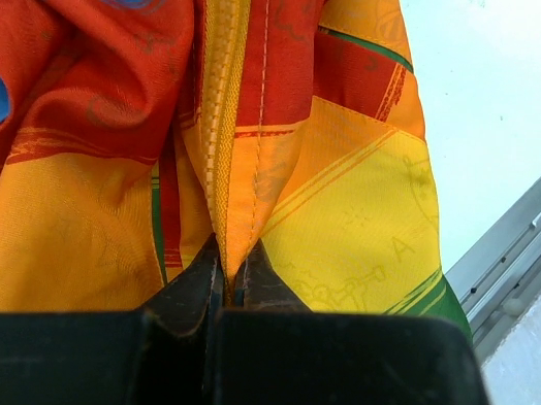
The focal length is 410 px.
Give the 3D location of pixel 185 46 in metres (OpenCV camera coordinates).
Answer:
(-0.024, -0.045, 0.114)

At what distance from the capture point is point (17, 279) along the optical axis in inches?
4.18

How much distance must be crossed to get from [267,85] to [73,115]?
56 mm

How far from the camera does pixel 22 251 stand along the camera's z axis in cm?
10.7

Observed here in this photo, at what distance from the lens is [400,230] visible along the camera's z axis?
0.510ft

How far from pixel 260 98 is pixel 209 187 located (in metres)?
0.029

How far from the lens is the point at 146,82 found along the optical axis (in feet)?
0.370

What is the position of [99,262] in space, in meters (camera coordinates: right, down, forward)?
(-0.053, 0.019, 0.124)

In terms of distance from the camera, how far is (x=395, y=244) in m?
0.154

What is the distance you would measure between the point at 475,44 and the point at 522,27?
42 millimetres

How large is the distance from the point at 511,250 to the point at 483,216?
0.028m

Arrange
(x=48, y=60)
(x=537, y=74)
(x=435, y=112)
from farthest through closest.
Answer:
1. (x=537, y=74)
2. (x=435, y=112)
3. (x=48, y=60)

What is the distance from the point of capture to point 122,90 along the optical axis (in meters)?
0.117

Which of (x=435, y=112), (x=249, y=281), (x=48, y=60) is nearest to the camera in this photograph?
(x=249, y=281)

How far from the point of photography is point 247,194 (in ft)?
0.375

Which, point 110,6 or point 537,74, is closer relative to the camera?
point 110,6

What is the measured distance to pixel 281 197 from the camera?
0.485 ft

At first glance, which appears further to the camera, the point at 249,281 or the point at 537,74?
the point at 537,74

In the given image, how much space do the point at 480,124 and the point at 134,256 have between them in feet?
0.622

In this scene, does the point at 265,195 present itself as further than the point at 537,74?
No

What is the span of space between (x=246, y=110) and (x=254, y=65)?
0.043 ft

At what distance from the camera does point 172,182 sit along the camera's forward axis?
5.60 inches

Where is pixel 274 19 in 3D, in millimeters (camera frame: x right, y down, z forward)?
(1, -53, 116)
